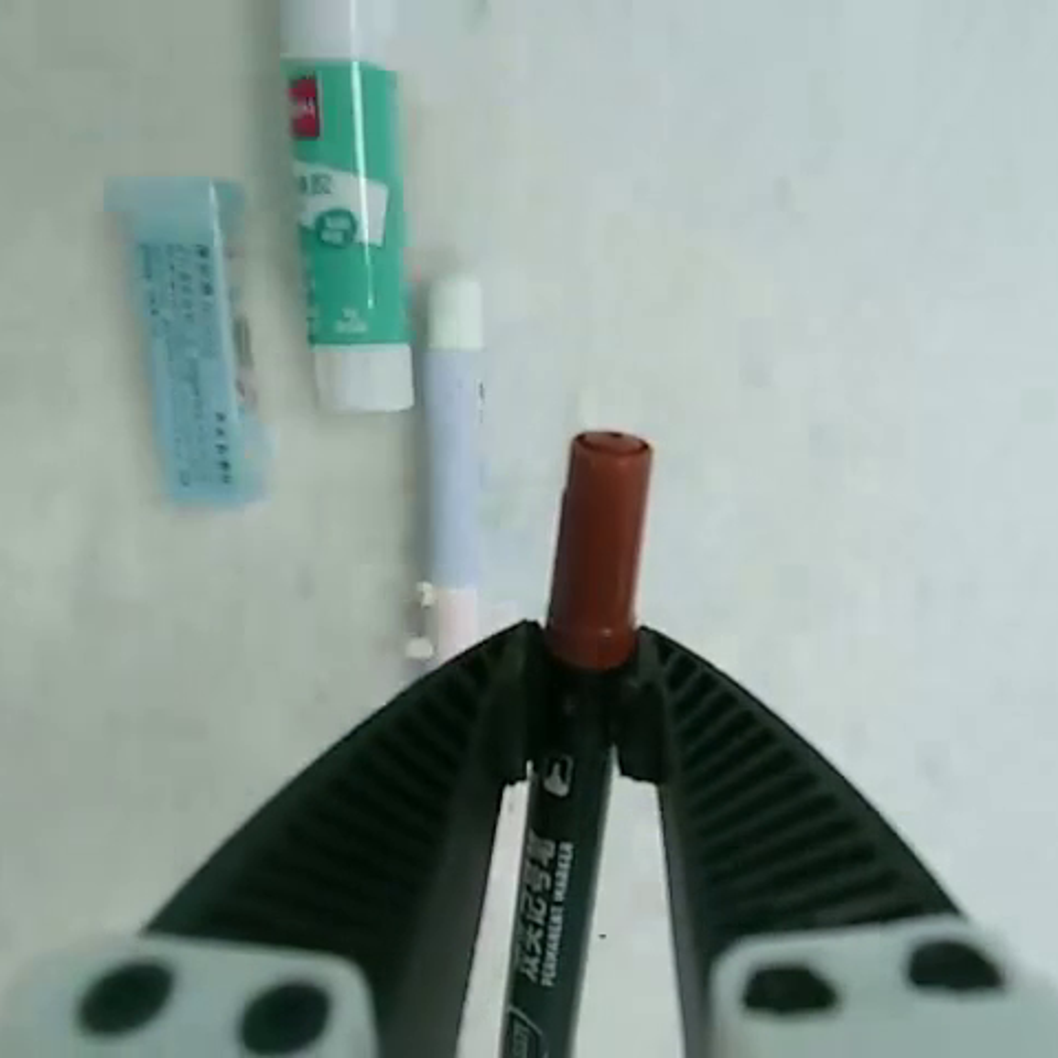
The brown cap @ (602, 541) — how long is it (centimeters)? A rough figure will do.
3 cm

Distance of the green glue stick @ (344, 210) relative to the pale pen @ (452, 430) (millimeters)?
56 mm

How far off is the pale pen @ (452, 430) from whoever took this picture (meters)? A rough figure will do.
0.24 m

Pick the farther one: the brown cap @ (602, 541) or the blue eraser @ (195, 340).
The blue eraser

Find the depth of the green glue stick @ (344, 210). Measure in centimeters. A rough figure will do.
21 cm

